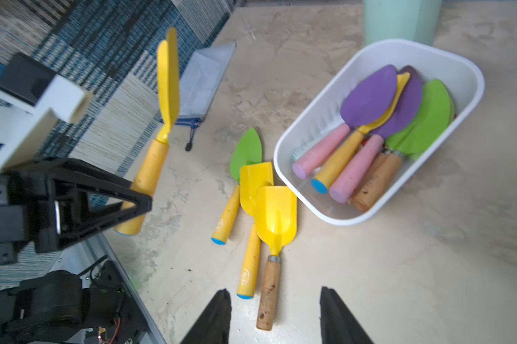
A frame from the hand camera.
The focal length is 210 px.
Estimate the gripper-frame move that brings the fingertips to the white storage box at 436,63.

20.8 centimetres right / 9.6 centimetres up / 24.7 centimetres forward

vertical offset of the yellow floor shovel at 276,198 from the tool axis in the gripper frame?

8.5 centimetres down

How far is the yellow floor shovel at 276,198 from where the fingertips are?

approx. 24.7 centimetres

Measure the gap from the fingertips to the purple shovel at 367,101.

approx. 31.1 centimetres

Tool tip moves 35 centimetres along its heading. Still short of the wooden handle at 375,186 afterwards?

no

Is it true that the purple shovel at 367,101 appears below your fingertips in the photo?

no

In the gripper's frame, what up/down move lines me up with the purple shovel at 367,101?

4.9 centimetres up

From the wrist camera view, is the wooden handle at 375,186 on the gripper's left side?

no

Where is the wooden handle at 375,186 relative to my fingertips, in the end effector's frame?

12.0 centimetres right / 2.8 centimetres down / 16.1 centimetres forward

